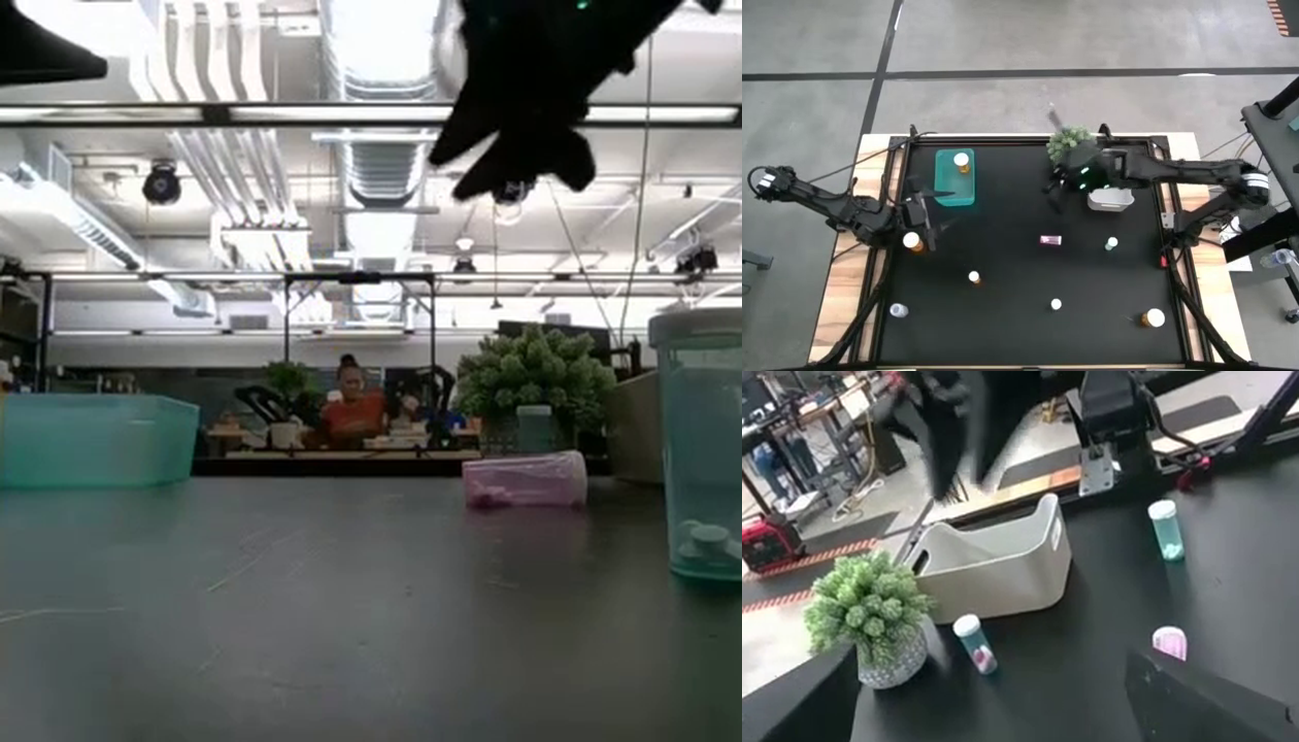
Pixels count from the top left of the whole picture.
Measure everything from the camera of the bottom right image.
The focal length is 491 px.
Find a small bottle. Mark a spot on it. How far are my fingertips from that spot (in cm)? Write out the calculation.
Where the fingertips would meet: pixel (996, 664), depth ≈ 11.0 cm
Small bottle: pixel (977, 649), depth ≈ 49.4 cm
Ahead = object depth - fingertip depth = 49.4 - 11.0 = 38.4 cm
Right of the fingertips ≈ 1.7 cm
Down from the fingertips ≈ 5.2 cm
Total distance = sqrt(ahead^2 + right^2 + down^2) = sqrt(38.4^2 + 1.7^2 + 5.2^2) = 38.8 cm
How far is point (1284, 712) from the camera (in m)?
0.07
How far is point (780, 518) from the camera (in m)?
3.57
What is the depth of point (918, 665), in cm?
54.5
